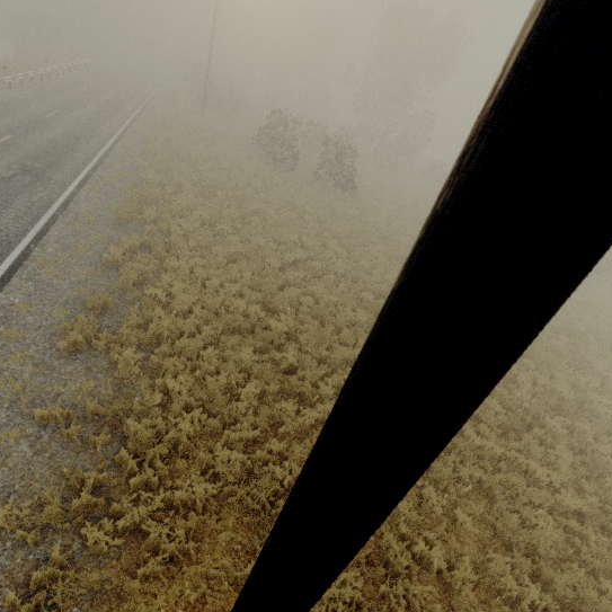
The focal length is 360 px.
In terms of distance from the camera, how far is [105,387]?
24.0 feet

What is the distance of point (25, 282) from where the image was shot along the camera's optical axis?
9.28m

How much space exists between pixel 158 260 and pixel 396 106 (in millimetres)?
32587

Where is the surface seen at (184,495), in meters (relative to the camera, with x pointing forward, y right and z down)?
(5.89, -2.06, 3.21)

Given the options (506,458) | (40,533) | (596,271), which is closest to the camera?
(40,533)

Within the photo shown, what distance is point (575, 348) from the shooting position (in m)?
14.7

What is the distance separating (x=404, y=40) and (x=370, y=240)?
2655cm

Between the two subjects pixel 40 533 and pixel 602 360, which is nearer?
pixel 40 533

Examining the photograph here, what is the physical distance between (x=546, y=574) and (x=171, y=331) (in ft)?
30.5

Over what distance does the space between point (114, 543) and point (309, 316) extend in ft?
24.5

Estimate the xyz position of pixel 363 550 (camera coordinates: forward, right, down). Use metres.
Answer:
(6.19, 1.01, 4.34)

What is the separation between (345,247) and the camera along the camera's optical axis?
16.3 m

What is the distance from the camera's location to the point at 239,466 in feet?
21.2

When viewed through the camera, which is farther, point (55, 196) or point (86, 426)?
point (55, 196)

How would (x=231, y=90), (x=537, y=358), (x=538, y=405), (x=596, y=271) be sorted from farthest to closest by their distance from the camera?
(x=231, y=90) → (x=596, y=271) → (x=537, y=358) → (x=538, y=405)

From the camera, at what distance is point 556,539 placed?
22.8 feet

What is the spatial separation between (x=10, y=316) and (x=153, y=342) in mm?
3222

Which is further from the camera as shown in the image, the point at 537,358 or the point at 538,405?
the point at 537,358

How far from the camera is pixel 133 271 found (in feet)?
32.5

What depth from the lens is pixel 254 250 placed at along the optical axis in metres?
14.3

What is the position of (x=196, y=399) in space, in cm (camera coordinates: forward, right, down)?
(770, -239, 205)

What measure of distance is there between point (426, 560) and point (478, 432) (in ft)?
14.1
